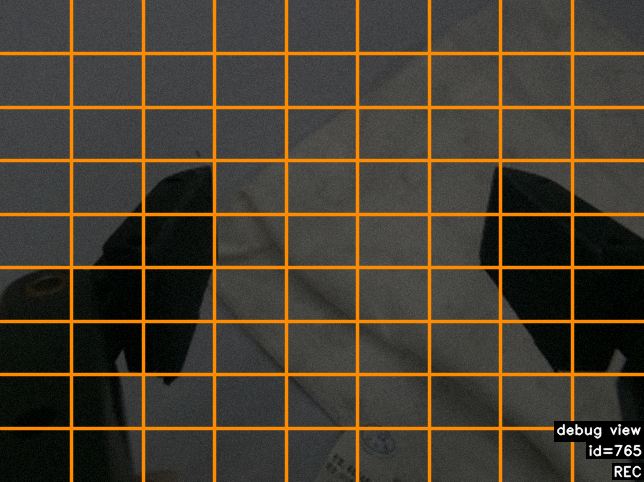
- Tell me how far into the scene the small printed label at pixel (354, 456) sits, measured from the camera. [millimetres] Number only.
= 151
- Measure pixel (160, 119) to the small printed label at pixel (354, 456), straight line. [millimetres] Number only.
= 161
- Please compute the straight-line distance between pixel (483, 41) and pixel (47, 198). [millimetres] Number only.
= 230
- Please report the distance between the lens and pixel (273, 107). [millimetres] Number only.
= 208
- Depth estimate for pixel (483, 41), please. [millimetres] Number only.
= 240
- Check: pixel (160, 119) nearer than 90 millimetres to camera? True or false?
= false
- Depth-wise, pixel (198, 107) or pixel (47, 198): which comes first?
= pixel (47, 198)
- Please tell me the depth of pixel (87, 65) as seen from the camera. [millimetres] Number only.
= 203
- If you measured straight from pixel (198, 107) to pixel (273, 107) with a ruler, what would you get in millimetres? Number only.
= 35
